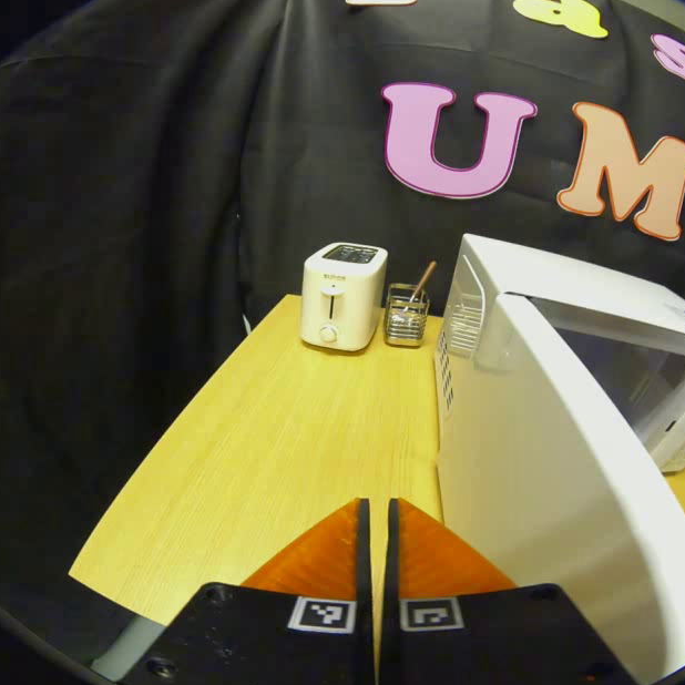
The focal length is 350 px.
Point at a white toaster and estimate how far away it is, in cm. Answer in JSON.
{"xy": [345, 269], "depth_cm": 51.3}
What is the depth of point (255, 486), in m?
0.322
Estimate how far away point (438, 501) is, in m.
0.347
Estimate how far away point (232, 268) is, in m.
0.741
